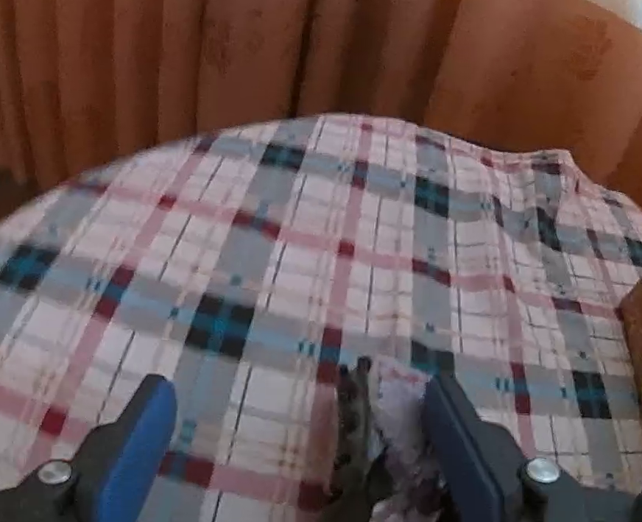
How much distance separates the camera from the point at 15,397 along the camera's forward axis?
0.114 m

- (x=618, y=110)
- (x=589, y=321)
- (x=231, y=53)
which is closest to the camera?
(x=589, y=321)

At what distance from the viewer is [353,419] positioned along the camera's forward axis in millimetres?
118

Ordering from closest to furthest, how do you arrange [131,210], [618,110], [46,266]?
[46,266] < [131,210] < [618,110]

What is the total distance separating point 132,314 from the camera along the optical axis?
0.149 meters

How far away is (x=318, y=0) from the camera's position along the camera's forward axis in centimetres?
44.9

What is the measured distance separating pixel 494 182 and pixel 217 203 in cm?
16.6

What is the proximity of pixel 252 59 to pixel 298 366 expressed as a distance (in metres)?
0.445

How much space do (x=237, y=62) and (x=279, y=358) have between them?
453 mm

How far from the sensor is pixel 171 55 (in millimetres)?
547

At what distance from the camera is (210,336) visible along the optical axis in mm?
153

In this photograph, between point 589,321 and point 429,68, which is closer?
point 589,321

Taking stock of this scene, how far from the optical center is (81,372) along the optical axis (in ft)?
0.422

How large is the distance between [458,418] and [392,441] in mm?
22

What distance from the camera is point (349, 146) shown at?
249 millimetres

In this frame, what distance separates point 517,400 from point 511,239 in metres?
0.096

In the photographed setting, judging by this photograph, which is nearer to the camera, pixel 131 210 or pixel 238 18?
pixel 131 210

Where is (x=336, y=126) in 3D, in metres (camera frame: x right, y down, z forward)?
(0.010, -0.082, 0.265)

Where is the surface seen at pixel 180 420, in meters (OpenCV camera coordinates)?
(-0.043, 0.050, 0.130)

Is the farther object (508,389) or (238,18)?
(238,18)

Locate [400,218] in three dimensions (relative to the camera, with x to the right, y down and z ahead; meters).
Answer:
(0.039, -0.021, 0.220)

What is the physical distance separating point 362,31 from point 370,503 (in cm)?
49.1

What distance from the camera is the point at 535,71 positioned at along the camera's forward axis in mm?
415
